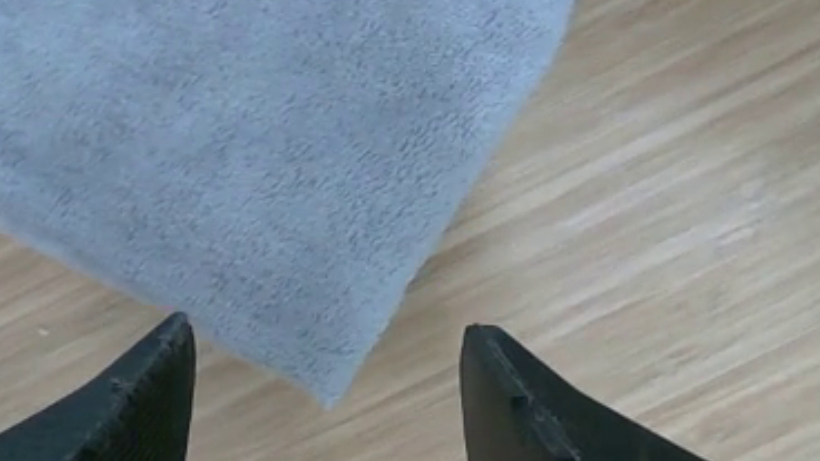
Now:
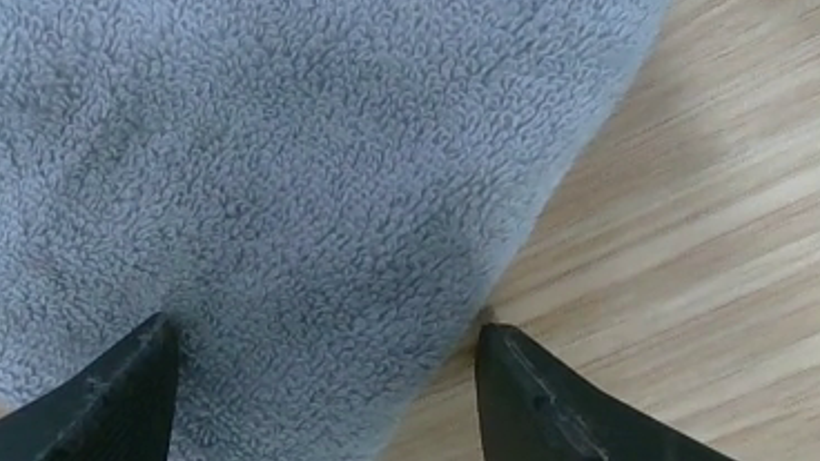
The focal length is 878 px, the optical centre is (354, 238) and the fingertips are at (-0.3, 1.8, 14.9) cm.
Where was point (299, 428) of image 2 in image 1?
[349, 300]
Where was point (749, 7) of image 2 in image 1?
[609, 29]
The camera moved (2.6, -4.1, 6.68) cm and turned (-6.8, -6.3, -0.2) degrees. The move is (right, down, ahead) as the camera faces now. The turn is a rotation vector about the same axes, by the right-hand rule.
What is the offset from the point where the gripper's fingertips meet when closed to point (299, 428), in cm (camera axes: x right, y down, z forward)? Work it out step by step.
Same point in image 1: (349, 300)
Lens distortion: small
Corrected for the turn = (349, 300) rotated by (6.8, 6.3, 0.2) degrees = (446, 196)
Parallax in y = 196 - 428 = -232 px
Pixels from centre = 196 - 238 = -42 px
Depth = (focal length * move down - pixels from centre * move ahead) / parallax = (878 * (-4.1) - (-42) * 6.68) / (-232) = (-3599.8 - (-280.56)) / (-232) = -3319.24 / (-232) = 14.3 cm
Right of the camera = (x - centre x) * depth / focal length = (299 - 354) * 14.3 / 878 = -0.9 cm
Down from the camera = (y - centre y) * depth / focal length = (428 - 238) * 14.3 / 878 = 3.1 cm
From the fingertips = (right, down, depth) - fingertips = (-0.9, 3.1, 14.3) - (-0.3, 1.8, 14.9) = (-0.6, 1.3, -0.6) cm
Is that point where the fingertips would close? yes
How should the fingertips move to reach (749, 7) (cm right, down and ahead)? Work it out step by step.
Same point in image 1: (609, 29)
Lens distortion: small
Corrected for the turn = (609, 29) rotated by (6.8, 6.3, 0.2) degrees = (731, -95)
Parallax in y = -95 - 7 = -102 px
Pixels from centre = -95 - 238 = -333 px
Depth = (focal length * move down - pixels from centre * move ahead) / parallax = (878 * (-4.1) - (-333) * 6.68) / (-102) = (-3599.8 - (-2224.44)) / (-102) = -1375.36 / (-102) = 13.5 cm
Right of the camera = (x - centre x) * depth / focal length = (749 - 354) * 13.5 / 878 = 6.1 cm
Down from the camera = (y - centre y) * depth / focal length = (7 - 238) * 13.5 / 878 = -3.6 cm
From the fingertips = (right, down, depth) - fingertips = (6.1, -3.6, 13.5) - (-0.3, 1.8, 14.9) = (6.4, -5.4, -1.4) cm
Is that point where the fingertips would close? no
